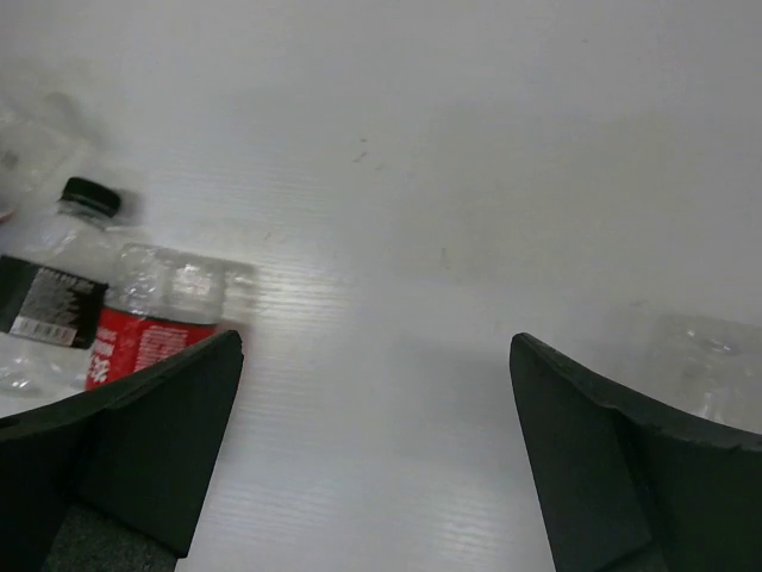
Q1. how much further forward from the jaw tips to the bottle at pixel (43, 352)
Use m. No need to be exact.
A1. 0.06 m

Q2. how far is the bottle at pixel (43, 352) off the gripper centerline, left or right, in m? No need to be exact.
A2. Left 0.20 m

